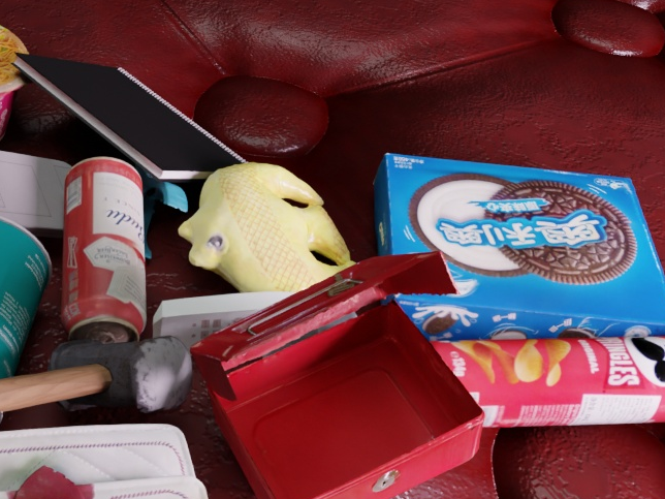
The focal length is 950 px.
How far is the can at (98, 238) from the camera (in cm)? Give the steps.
Edge pixels: (104, 156), (103, 341)
Real span ≈ 15.1 cm
Span in the image = sqrt((104 - 103)^2 + (341 - 156)^2) = 185 px
Depth = focal length * real span / span in the image = 950 * 15.1 / 185 = 77.5 cm
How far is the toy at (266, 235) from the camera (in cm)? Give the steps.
Edge pixels: (178, 233), (340, 233)
Real span ≈ 14.1 cm
Span in the image = 340 - 178 = 162 px
Depth = focal length * real span / span in the image = 950 * 14.1 / 162 = 82.7 cm
